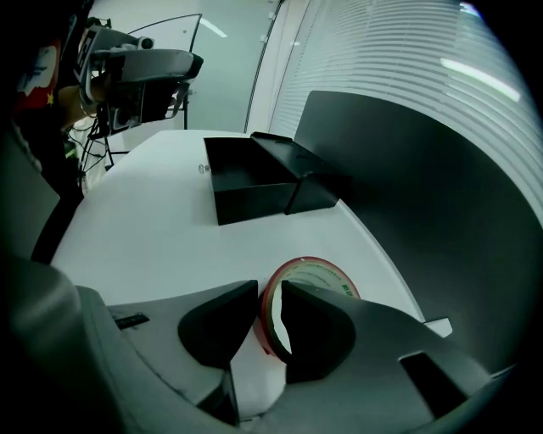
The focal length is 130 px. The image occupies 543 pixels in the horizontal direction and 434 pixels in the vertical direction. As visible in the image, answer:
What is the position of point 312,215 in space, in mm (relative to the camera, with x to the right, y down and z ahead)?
(80, 0, 240)

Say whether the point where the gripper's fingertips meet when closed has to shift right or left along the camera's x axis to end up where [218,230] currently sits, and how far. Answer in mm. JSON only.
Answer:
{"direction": "left", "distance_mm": 64}

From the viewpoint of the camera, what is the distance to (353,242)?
21.1cm

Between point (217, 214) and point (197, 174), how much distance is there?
0.158m

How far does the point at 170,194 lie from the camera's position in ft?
0.621

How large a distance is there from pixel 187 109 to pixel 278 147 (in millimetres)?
1654

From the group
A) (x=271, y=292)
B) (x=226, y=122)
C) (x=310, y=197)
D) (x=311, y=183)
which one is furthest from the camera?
(x=226, y=122)

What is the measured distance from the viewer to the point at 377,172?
194mm

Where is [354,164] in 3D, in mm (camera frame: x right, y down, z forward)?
(180, -110, 239)

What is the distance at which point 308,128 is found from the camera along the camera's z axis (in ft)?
1.169

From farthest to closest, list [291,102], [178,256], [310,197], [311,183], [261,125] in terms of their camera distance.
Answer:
[261,125]
[291,102]
[310,197]
[311,183]
[178,256]

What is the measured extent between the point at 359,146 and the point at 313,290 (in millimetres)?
290

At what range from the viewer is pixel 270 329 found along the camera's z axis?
0.079 m

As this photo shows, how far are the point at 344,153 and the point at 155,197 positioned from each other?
1.292ft

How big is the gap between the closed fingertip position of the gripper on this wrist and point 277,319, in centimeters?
5.1

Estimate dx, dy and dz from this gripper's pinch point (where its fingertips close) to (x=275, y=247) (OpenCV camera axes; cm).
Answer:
(1.3, -1.0, 6.2)

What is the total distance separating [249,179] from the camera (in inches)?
10.81

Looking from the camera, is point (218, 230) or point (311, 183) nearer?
point (218, 230)

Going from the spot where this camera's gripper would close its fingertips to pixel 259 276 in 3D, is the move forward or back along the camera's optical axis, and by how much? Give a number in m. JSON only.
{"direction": "forward", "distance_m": 0.029}

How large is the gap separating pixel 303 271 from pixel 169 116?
0.829ft

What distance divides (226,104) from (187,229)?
5.551 feet

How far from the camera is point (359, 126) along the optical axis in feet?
0.685

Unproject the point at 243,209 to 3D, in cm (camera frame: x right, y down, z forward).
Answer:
(-3.7, -0.8, 17.2)

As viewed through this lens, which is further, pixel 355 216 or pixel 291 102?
pixel 291 102

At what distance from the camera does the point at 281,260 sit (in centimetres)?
15.7

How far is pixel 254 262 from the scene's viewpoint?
0.147 m
